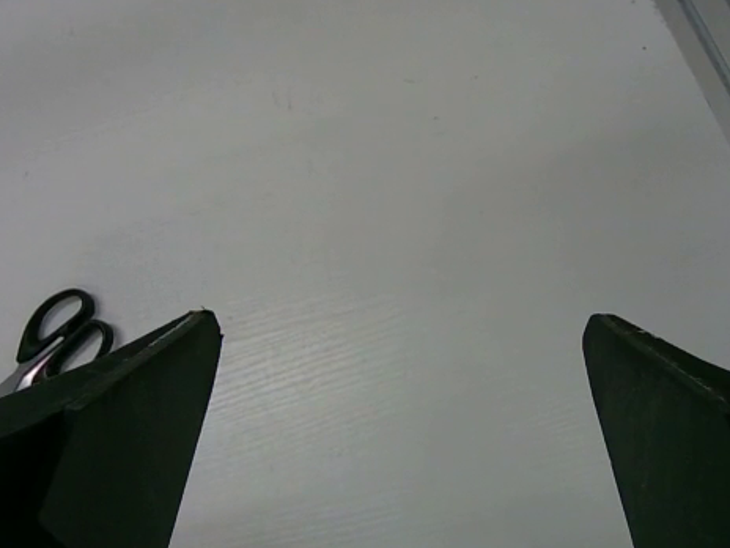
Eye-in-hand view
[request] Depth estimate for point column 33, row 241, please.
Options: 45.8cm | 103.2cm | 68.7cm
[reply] 45.8cm
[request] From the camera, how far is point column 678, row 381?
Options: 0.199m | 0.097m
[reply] 0.097m
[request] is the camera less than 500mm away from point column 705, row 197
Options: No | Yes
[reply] Yes
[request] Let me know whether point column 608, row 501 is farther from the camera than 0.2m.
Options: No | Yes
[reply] Yes
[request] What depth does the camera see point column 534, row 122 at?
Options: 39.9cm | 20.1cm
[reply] 39.9cm
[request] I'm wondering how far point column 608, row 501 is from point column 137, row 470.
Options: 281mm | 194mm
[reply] 281mm
